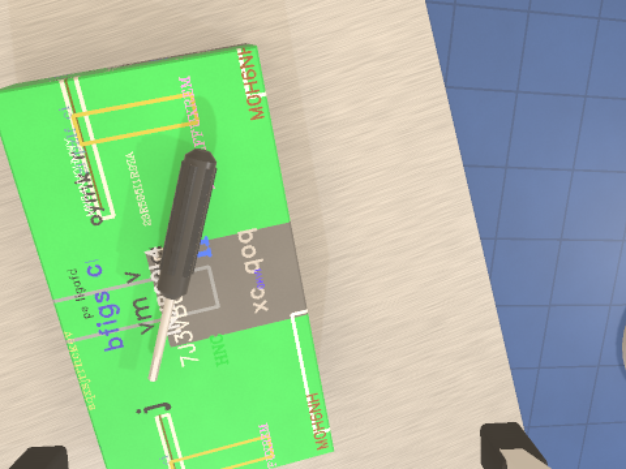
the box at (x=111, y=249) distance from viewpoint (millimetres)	248
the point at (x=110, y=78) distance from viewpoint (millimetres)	231
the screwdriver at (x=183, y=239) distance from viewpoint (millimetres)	239
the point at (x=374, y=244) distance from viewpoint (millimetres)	314
